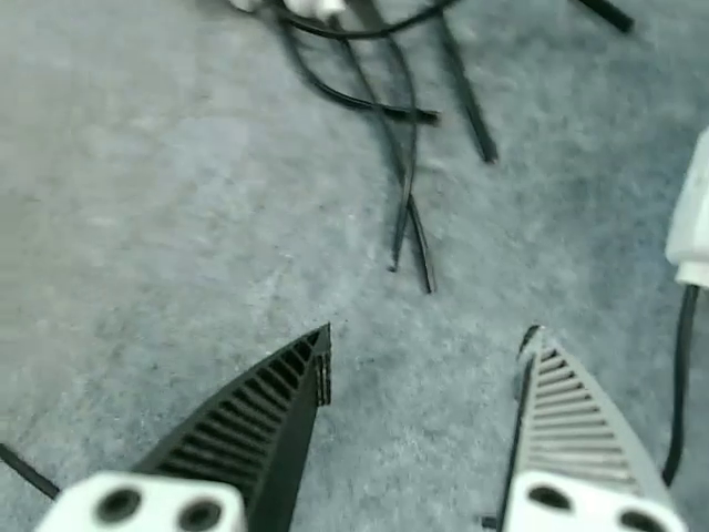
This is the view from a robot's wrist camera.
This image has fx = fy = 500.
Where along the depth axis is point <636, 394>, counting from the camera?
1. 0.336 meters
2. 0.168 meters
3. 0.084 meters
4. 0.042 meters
2
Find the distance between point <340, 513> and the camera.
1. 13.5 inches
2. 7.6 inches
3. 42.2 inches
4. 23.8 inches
2
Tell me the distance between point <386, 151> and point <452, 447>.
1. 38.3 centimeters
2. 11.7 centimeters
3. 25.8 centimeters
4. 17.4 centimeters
2
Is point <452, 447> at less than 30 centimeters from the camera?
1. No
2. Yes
2
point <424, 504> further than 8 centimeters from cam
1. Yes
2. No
1
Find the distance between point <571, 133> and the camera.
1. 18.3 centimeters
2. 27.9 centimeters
1
